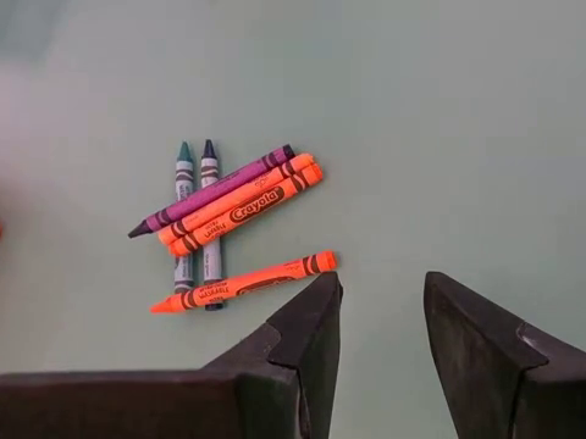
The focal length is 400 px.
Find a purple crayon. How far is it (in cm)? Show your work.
Position in the image: (183, 207)
Endpoints: (129, 236), (292, 150)
Span in pixels = √((292 − 129)² + (236 − 150)²) = 184 px
Physical span ≈ 9.4 cm
Depth = focal length × physical span ÷ span in pixels = 400 × 9.4 ÷ 184 = 20.4 cm
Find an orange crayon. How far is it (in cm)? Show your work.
Position in the image: (315, 264)
Endpoints: (151, 310), (335, 258)
Span in pixels = √((335 − 151)² + (310 − 258)²) = 191 px
Physical span ≈ 9.1 cm
Depth = focal length × physical span ÷ span in pixels = 400 × 9.1 ÷ 191 = 19.1 cm
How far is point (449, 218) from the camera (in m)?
0.172
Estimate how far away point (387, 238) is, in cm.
17.8
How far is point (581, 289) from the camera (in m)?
0.150
